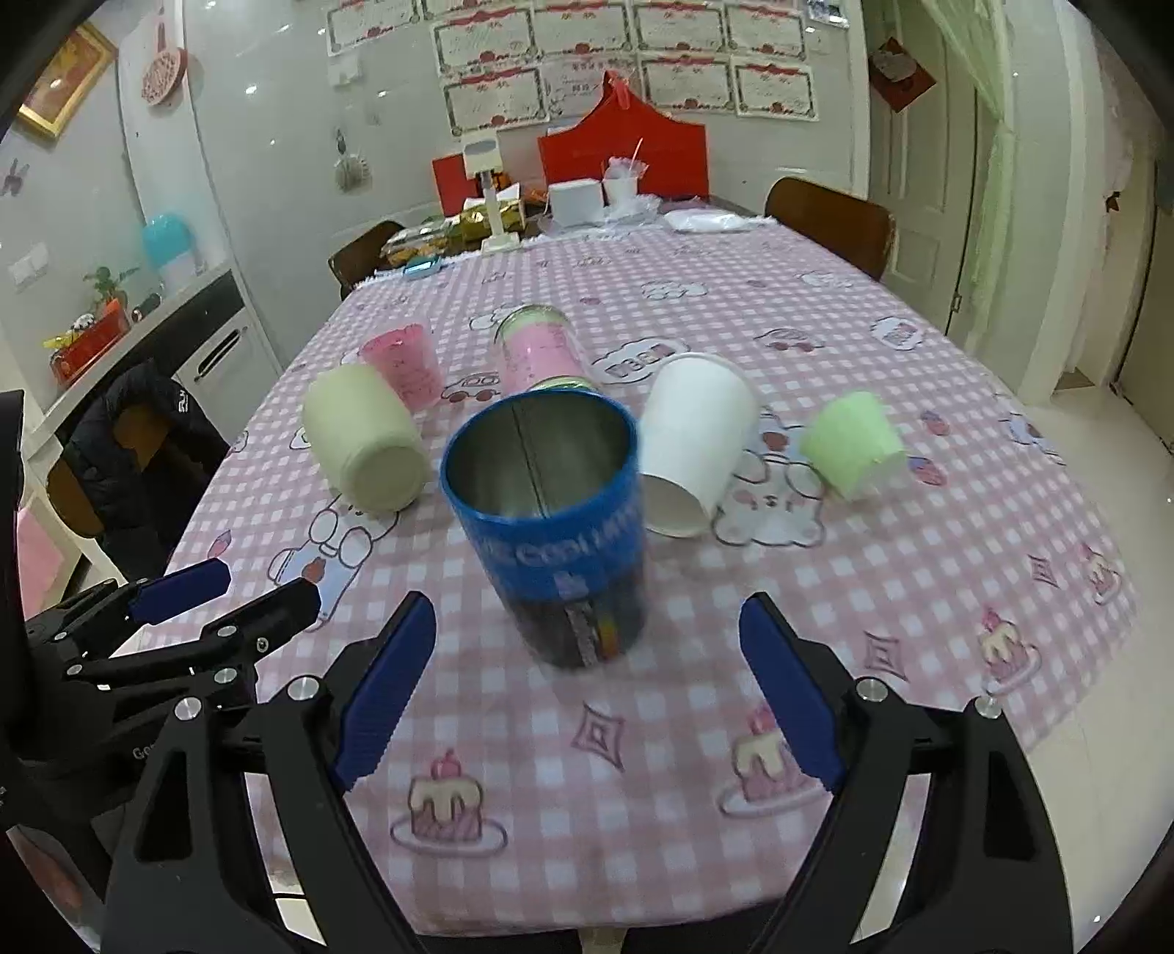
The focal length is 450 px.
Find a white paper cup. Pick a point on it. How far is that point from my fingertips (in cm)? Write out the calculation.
Where the fingertips would meet: pixel (589, 602), depth ~ 12.9 cm
White paper cup: pixel (698, 419), depth ~ 23.3 cm
Forward = object depth - fingertip depth = 23.3 - 12.9 = 10.4 cm
Right of the fingertips ~ 5.9 cm
Down from the fingertips ~ -6.7 cm
Straight-line distance = sqrt(forward**2 + right**2 + down**2) = sqrt(10.4**2 + 5.9**2 + (-6.7)**2) = 13.7 cm
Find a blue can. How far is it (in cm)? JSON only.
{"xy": [540, 478], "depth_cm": 17.8}
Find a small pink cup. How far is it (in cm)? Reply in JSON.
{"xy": [401, 356], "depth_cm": 34.1}
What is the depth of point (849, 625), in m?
0.195
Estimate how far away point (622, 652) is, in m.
0.201
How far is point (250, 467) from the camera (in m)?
0.364
